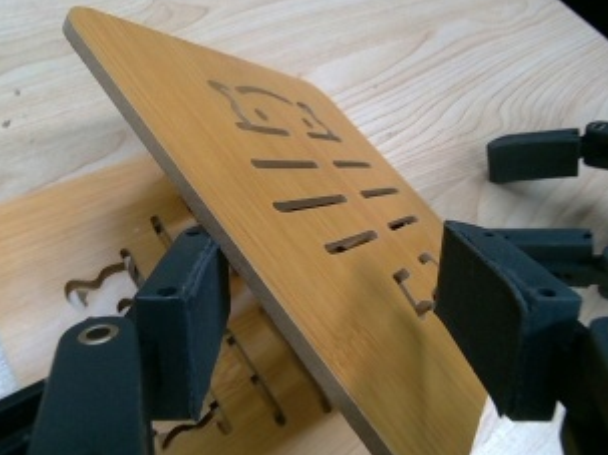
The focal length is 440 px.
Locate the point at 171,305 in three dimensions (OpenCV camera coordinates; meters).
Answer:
(-0.021, 0.012, 0.068)

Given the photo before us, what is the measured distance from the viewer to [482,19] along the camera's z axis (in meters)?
0.32

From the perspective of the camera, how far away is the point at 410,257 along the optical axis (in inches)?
5.67

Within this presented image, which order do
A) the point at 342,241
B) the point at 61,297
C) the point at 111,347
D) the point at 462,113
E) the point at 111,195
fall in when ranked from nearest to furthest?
the point at 111,347 < the point at 342,241 < the point at 61,297 < the point at 111,195 < the point at 462,113

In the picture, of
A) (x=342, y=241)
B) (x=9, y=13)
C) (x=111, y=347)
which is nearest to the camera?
(x=111, y=347)

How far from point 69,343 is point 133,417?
0.02 m

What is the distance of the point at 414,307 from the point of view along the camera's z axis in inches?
4.50

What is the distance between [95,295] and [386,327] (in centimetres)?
9.5

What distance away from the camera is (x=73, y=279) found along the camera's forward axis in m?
0.14

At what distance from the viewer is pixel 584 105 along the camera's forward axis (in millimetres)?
296

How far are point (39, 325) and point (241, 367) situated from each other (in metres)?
0.06

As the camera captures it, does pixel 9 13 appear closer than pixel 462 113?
Yes

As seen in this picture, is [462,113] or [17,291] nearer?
[17,291]

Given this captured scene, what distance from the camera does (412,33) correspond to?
11.06 inches

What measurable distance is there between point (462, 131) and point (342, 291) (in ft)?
0.60

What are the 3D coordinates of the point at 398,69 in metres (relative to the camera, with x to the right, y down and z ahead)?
(0.055, -0.093, 0.257)

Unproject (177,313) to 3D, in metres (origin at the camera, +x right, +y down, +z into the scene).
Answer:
(-0.020, 0.014, 0.068)

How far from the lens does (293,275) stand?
0.09 m

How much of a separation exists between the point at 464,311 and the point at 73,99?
176 mm

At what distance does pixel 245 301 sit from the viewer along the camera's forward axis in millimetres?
151

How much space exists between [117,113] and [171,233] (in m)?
0.07

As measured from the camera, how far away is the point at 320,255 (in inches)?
3.87

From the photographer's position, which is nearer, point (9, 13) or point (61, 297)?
point (61, 297)
